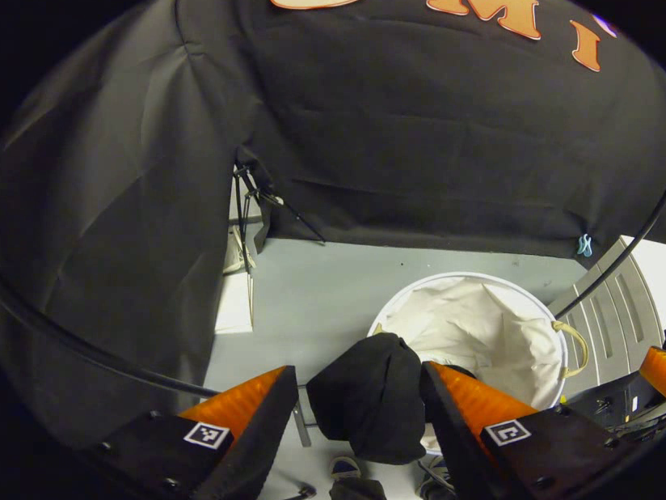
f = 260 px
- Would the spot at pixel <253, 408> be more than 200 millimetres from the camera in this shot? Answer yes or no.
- no
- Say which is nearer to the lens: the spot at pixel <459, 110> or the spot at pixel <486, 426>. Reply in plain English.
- Depth-wise, of the spot at pixel <459, 110> and the spot at pixel <486, 426>, the nearer is the spot at pixel <486, 426>.
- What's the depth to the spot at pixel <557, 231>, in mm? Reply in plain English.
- The range from the camera to the spot at pixel <557, 231> is 816 millimetres.
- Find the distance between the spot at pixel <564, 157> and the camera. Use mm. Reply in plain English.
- Along the camera's viewing axis, the spot at pixel <564, 157> is 553 millimetres out.
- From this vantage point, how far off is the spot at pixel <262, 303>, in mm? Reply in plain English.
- The estimated depth of the spot at pixel <262, 303> from the camera is 895 millimetres.
